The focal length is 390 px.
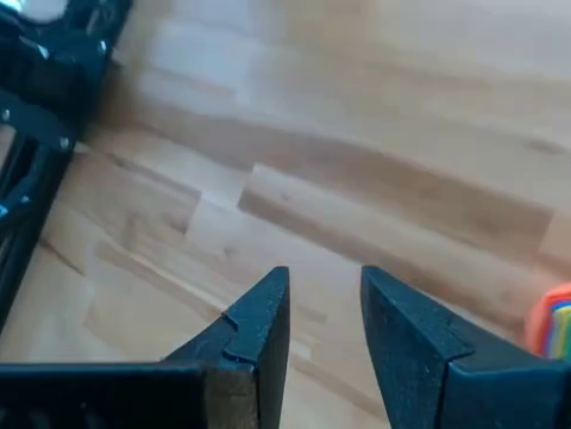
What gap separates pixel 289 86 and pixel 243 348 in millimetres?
314

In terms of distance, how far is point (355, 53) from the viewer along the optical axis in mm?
326

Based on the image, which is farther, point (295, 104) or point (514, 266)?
point (295, 104)

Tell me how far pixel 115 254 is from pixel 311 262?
209mm

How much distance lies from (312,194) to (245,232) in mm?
69

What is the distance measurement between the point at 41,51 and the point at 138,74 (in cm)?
8.9

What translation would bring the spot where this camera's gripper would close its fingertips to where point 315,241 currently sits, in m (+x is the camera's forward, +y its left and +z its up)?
(0.208, -0.013, -0.003)

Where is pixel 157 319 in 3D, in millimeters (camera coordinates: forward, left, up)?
(365, 121, -99)

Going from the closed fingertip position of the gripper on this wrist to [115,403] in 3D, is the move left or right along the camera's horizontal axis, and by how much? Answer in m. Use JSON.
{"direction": "left", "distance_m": 0.028}

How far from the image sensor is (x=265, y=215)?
33.7 cm

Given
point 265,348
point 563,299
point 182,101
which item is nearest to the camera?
point 265,348

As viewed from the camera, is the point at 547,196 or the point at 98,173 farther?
the point at 98,173

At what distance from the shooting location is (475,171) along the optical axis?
0.917 feet

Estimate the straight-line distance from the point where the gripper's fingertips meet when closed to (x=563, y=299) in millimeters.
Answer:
168

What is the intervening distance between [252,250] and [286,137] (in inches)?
4.07

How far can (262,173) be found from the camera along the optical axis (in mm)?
344

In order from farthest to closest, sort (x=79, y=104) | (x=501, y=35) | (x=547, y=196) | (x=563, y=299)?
1. (x=79, y=104)
2. (x=501, y=35)
3. (x=547, y=196)
4. (x=563, y=299)

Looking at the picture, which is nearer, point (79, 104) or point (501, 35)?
point (501, 35)

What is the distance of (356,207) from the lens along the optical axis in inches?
12.15

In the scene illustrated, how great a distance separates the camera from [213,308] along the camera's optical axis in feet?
1.131

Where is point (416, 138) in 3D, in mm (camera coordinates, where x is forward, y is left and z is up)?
(298, -102, 59)

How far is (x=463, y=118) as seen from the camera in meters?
0.287

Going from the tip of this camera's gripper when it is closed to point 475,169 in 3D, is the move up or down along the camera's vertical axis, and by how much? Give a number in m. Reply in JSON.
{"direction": "up", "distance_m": 0.051}

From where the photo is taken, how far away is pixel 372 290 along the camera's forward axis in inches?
3.63

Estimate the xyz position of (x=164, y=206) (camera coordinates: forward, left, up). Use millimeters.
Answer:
(379, 118, 8)

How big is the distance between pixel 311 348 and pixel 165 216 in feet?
0.610

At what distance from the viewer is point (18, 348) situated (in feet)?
1.407
